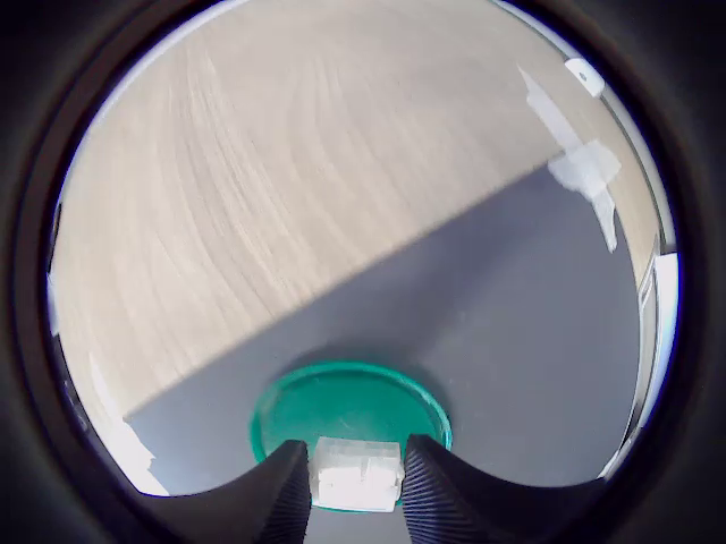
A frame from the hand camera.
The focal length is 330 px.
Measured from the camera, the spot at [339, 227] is 12.0 centimetres away.
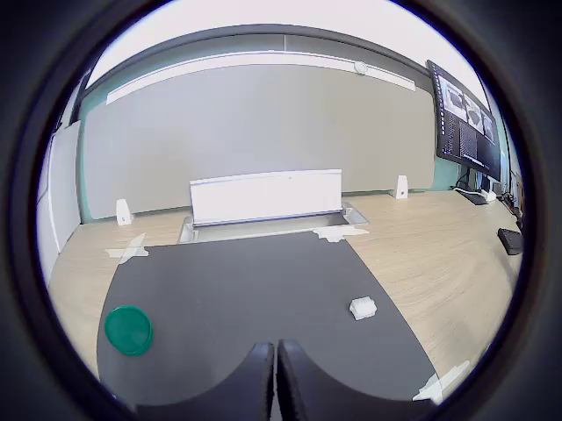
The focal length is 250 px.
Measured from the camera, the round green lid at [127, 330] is 19.4 centimetres away.
